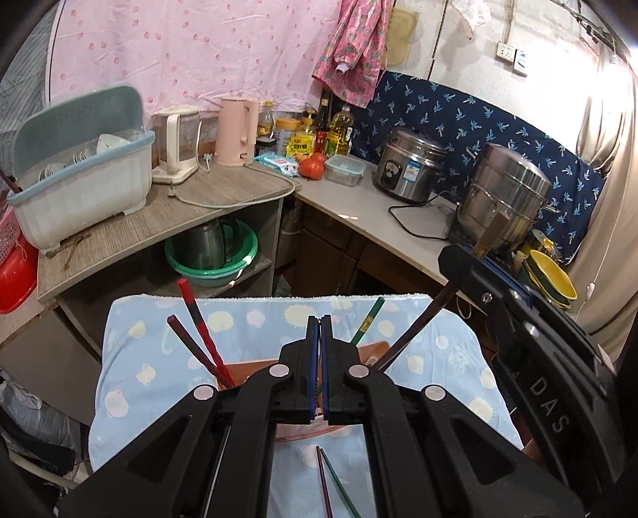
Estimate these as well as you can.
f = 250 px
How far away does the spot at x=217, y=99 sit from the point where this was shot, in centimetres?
69.6 cm.

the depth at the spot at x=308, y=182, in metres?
0.851 m.

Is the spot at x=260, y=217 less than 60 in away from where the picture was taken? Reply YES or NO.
YES.

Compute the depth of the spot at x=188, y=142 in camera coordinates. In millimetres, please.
603 mm.

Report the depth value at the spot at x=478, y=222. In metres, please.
0.655 m.

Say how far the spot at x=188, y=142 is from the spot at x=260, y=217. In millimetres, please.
382 mm.

